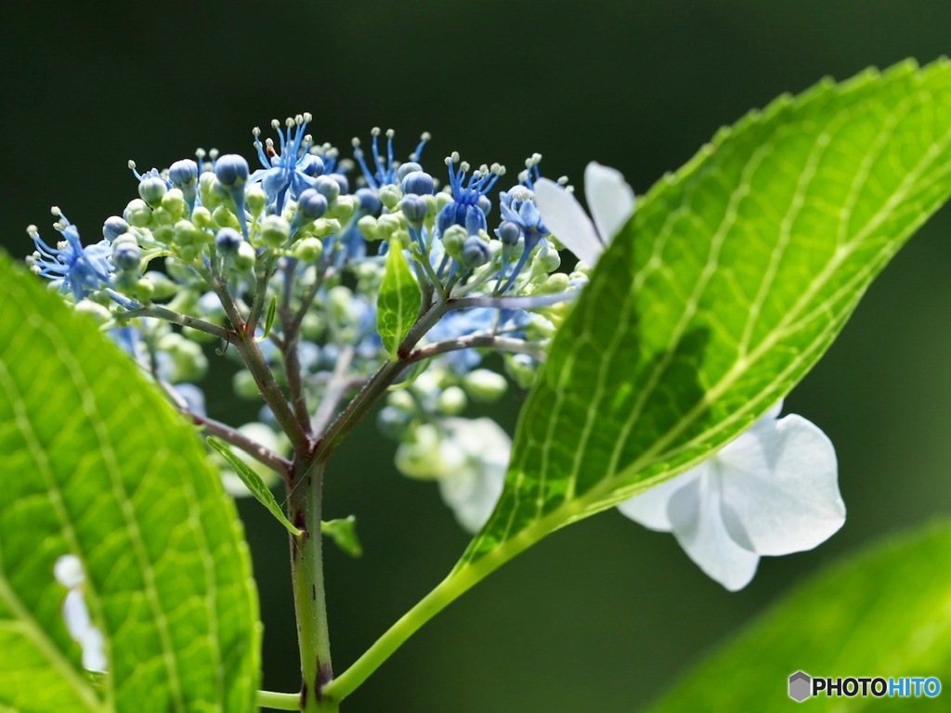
Ignore everything else; how wide is the green leaf at pixel <397, 300>?
=> approximately 0.005 m
Need to know how long the green leaf at pixel <397, 300> is before moving on.
=> approximately 0.012 m
How far are the green leaf at pixel <397, 300> and the white sterile floret at pixel <750, 500> from each other?
=> approximately 0.045 m
Okay, and how long is the pale blue flower at pixel <71, 261>?
=> approximately 0.011 m
